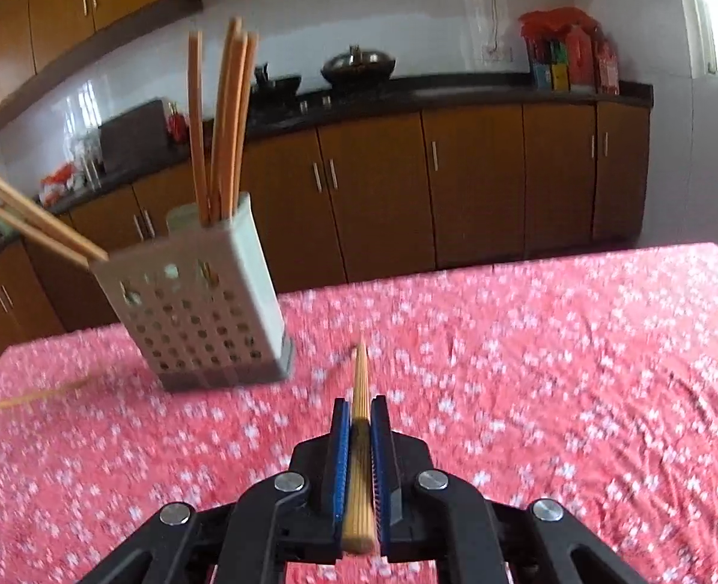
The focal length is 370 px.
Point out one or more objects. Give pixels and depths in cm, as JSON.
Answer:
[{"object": "perforated holder", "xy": [205, 311], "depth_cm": 26.2}, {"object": "table", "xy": [602, 377], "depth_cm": 24.3}]

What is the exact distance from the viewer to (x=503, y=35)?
5.035 feet

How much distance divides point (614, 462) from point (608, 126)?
166.9 cm

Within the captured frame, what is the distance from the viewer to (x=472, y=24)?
1507mm

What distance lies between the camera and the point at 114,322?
5.083 ft

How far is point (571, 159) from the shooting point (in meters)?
1.339

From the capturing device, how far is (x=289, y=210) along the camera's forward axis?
1.386m

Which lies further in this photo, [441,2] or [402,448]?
[441,2]

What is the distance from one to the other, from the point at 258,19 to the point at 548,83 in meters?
1.475

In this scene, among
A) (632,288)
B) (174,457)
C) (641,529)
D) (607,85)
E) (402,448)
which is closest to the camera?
(402,448)

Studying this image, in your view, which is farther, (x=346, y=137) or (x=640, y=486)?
(x=346, y=137)

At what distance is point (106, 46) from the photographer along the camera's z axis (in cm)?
124.0

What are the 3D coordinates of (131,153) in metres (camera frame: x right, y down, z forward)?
(-1.203, -0.755, 1.605)

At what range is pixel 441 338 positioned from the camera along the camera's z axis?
31.8 centimetres

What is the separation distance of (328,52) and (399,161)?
79.7 centimetres

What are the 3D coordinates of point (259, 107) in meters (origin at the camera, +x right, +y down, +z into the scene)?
(-0.414, -0.777, 1.378)

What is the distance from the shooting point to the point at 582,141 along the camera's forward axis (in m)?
1.296

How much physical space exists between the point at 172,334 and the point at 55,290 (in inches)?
70.44
